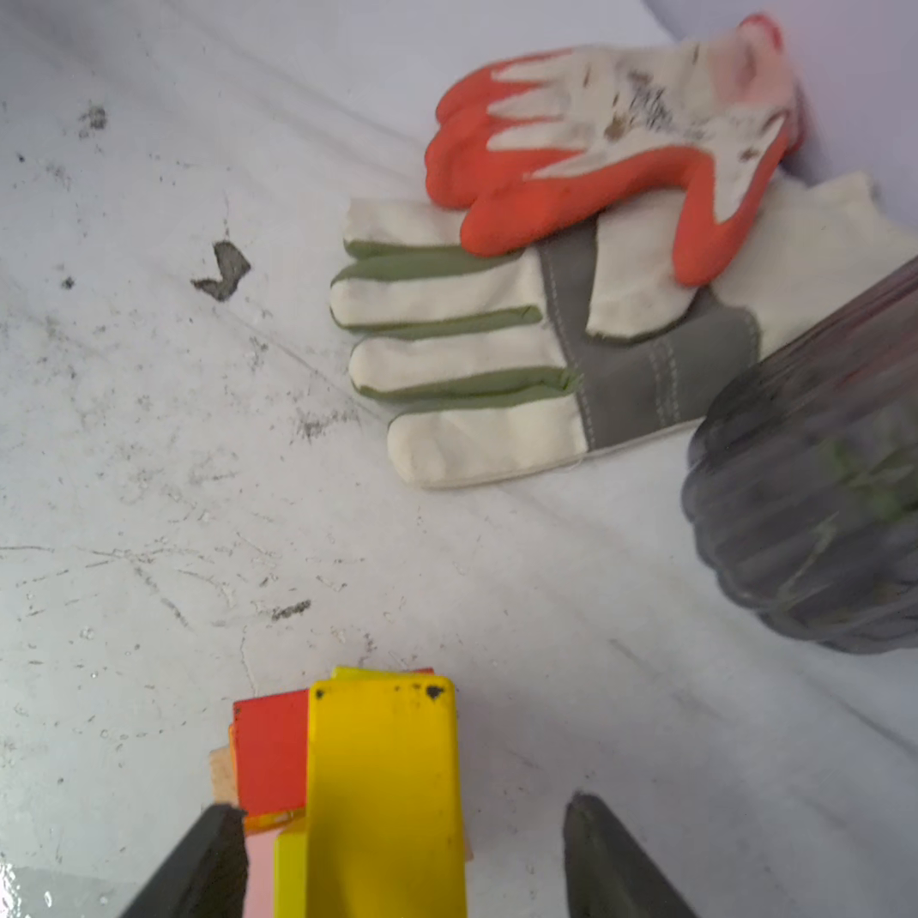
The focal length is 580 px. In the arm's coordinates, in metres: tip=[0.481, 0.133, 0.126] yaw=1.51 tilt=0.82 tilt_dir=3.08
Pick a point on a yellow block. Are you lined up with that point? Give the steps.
Yellow block: at (386, 890)
Going straight down, the gripper lands at: (389, 818)
Gap right in the picture: about -0.001 m
Gap up in the picture: about -0.011 m
Picture right, in the arm's axes = (cos(yaw), sin(yaw)) = (cos(1.51), sin(1.51)) = (0.061, 0.998)
Picture up, in the arm's axes = (-sin(yaw), cos(yaw)) = (-0.998, 0.061)
Move = gap right * picture right + gap up * picture up = -0.001 * (0.061, 0.998) + (-0.011) * (-0.998, 0.061) = (0.011, -0.002) m
Target = tip + move = (0.481, 0.133) + (0.011, -0.002) = (0.492, 0.131) m
Length of the move = sqrt(0.011^2 + (-0.002)^2) = 0.011 m
Lined up (within 0.02 m)? 0.011 < 0.02, so yes
